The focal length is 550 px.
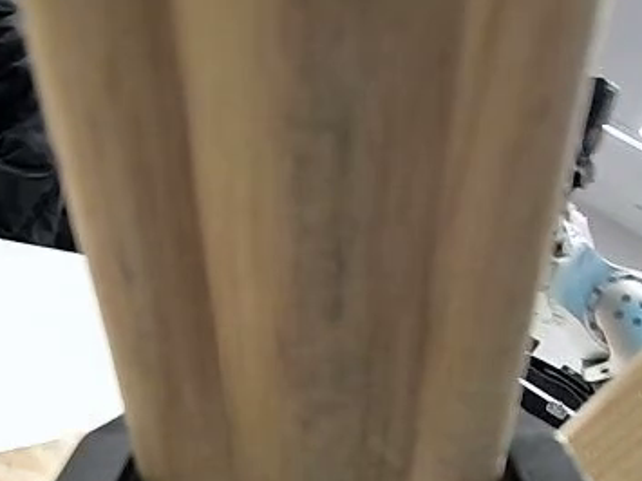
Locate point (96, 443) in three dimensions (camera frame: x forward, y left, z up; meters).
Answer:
(0.069, 0.030, -0.027)

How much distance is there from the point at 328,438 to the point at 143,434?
0.071ft

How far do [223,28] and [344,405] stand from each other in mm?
36

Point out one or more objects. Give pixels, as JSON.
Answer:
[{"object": "leg", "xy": [310, 241]}]

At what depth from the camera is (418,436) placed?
57mm

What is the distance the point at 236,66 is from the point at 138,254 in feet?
0.065

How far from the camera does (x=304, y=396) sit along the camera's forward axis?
56 millimetres

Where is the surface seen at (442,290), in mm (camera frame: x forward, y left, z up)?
(54, -12, -5)

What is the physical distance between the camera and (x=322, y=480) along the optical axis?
0.058m

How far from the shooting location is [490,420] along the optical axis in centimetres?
5.8

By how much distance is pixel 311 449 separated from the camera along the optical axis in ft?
0.187

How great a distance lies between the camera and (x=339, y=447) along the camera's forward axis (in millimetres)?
57

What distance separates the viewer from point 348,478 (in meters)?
0.058

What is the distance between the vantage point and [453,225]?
5.2cm

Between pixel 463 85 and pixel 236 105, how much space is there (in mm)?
19
